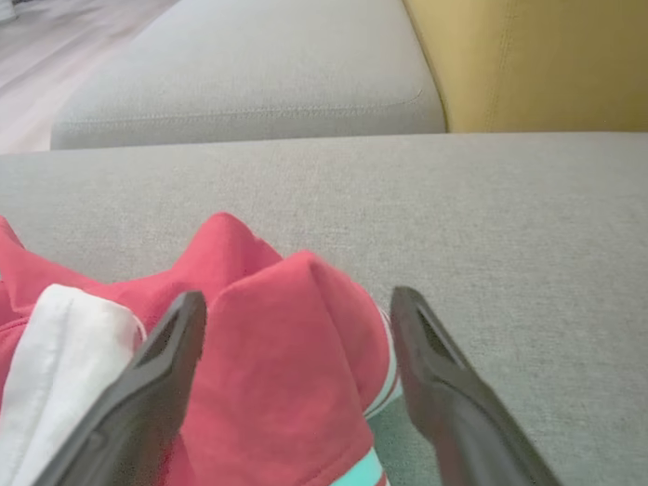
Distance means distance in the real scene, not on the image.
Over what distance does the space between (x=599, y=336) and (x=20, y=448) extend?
0.26 metres

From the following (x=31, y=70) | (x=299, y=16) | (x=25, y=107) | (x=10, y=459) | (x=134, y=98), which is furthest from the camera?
(x=31, y=70)

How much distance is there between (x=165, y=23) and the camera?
0.90 meters

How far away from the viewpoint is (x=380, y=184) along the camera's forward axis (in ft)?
1.13

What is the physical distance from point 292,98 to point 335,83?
0.200ft

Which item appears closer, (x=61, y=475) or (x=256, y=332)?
(x=61, y=475)

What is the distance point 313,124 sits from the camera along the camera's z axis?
0.59m

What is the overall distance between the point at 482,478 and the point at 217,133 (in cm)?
57.9

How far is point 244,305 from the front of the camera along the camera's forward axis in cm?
12.4

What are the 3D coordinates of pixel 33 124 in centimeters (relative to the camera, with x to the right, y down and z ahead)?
(-96.9, -39.7, 147.6)

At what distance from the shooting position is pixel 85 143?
61.4 cm

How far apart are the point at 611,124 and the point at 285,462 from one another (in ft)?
1.76

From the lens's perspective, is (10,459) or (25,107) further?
(25,107)

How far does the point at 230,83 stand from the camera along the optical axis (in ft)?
2.03

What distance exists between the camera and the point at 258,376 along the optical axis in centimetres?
12.7

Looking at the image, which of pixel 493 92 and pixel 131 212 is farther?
pixel 493 92

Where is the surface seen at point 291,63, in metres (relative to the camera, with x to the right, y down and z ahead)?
(-0.046, -0.249, 0.646)

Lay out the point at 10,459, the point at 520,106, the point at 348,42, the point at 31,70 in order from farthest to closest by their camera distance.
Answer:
the point at 31,70, the point at 348,42, the point at 520,106, the point at 10,459

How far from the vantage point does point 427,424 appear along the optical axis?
83 millimetres

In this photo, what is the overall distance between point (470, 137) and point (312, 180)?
172 millimetres

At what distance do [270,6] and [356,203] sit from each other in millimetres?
745

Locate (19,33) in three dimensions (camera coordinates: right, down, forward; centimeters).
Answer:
(-176.5, -121.7, 255.9)

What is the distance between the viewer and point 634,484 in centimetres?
17.5
